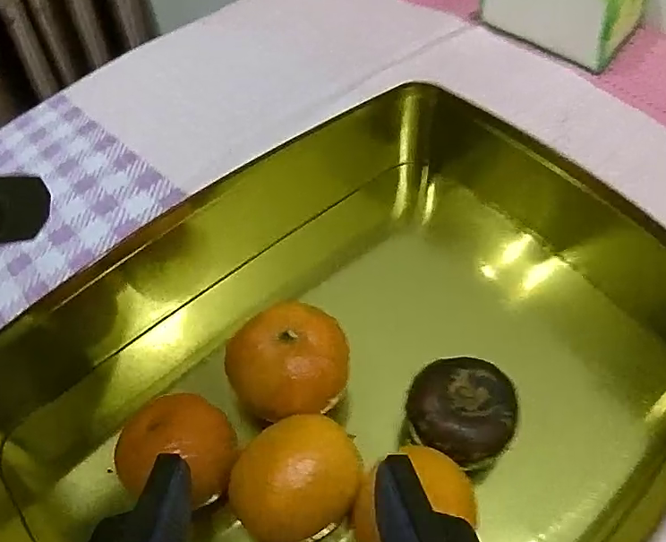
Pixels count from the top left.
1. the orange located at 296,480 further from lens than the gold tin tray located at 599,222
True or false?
false
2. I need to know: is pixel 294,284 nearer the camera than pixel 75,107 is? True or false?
true
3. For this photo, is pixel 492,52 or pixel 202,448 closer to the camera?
pixel 202,448
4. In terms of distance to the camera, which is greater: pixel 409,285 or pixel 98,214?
pixel 98,214
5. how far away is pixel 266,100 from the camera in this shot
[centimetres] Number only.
30.9
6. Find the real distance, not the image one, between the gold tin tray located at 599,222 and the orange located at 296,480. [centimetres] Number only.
14.8
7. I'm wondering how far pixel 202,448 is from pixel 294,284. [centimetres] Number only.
8.8
